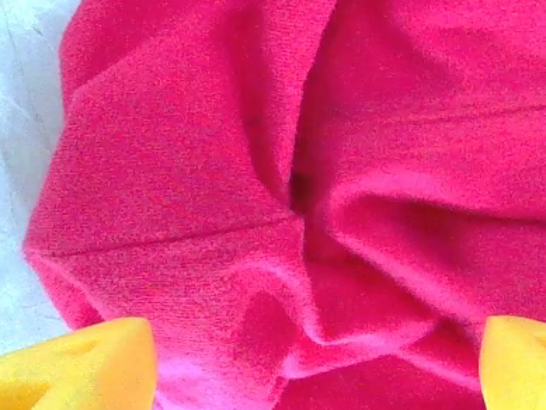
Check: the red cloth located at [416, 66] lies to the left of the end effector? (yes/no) no
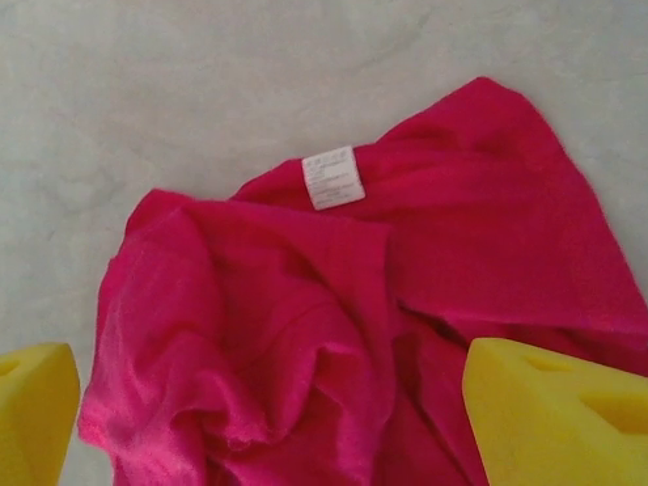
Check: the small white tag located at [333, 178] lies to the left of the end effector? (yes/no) no
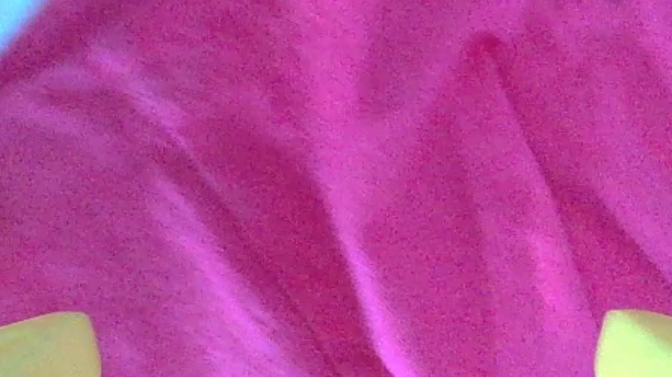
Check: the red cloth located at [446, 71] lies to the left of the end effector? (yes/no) no
